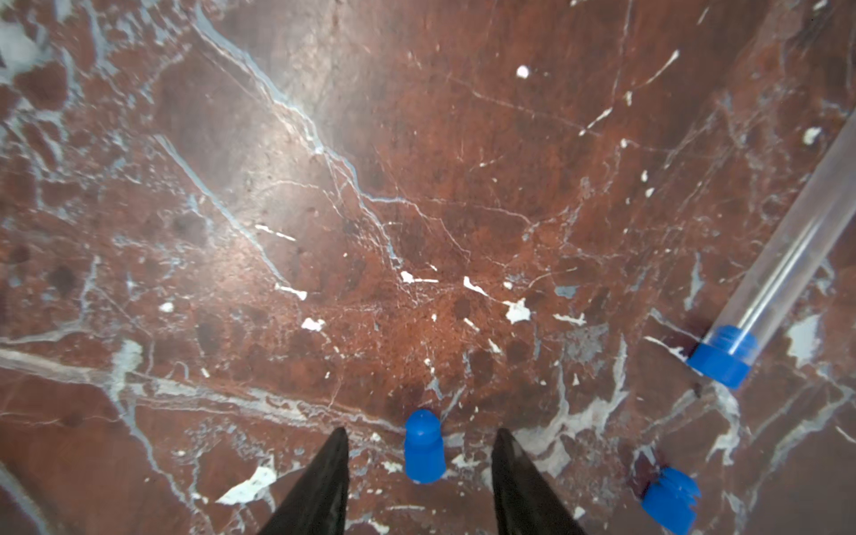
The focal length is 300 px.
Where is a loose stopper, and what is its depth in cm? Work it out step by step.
Location: (423, 451)
Endpoints: (404, 447), (443, 445)
Size in pixels = √((443 - 404)² + (447 - 445)²) = 39 px
Real size ≈ 1.6 cm
Distance from the camera = focal length · real size / size in pixels = 300 · 1.6 / 39 = 12.3 cm
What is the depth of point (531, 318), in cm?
12.2
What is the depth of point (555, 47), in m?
0.11
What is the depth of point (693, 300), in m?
0.12
